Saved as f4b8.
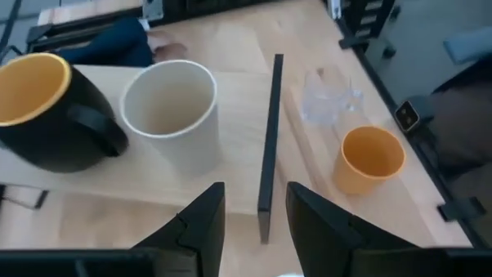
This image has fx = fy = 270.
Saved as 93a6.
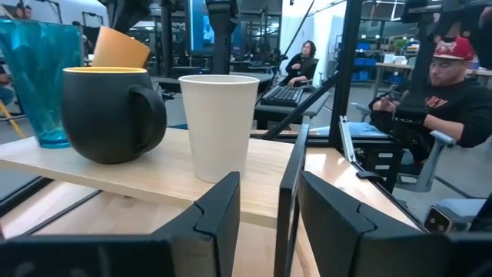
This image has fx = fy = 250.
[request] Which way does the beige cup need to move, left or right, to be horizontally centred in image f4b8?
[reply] Left.
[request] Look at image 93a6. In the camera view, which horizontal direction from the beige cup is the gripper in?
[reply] Right.
